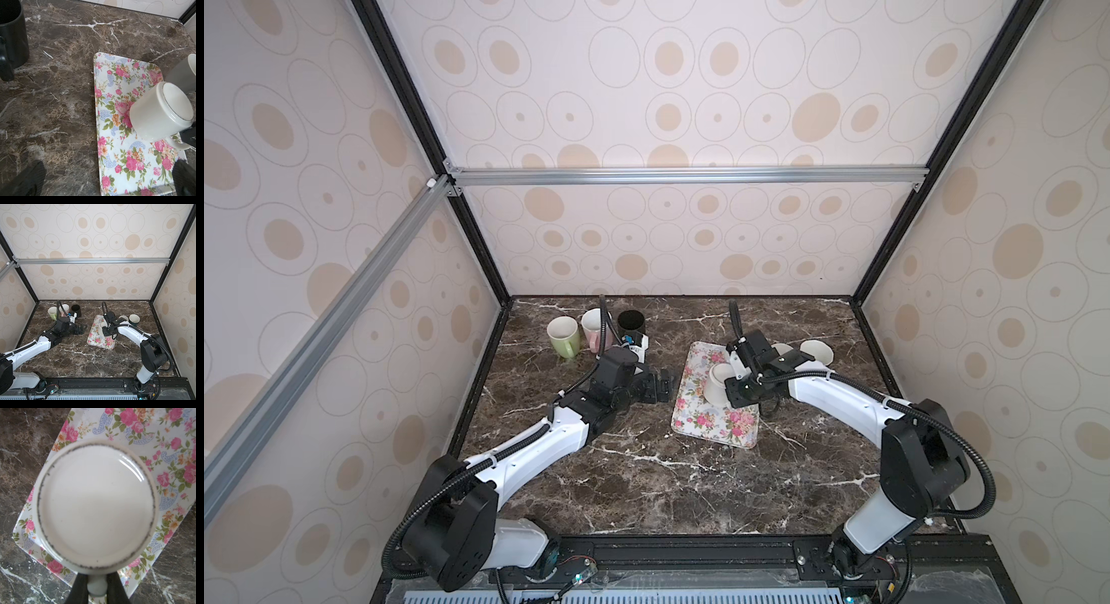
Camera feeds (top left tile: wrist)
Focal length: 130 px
What's the depth to point x=151, y=175? (in inches) Reply in plain English.
Answer:
I'd estimate 10.5 inches.
From this vantage point, how far off is the tray near x=117, y=159? (in inches) Reply in plain English.
Answer:
10.1 inches or so.
Which of point x=3, y=174 and point x=177, y=46 is the camera farther from? Reply in plain English.
Answer:
It would be point x=177, y=46.
Distance of the tray near x=117, y=159 relative to point x=151, y=175? (in inches) Reply in plain English.
Answer:
Approximately 3.3 inches.
distance from point x=195, y=59 to point x=144, y=124? (in inches) Reply in plain English.
Answer:
Looks like 8.7 inches.
distance point x=177, y=46 and point x=3, y=174
(in inches) Reply in plain English.
Answer:
About 24.2 inches apart.
Determine the distance from point x=116, y=52 to point x=53, y=30. (in inches) Reply in plain English.
Answer:
Best guess: 6.8 inches.
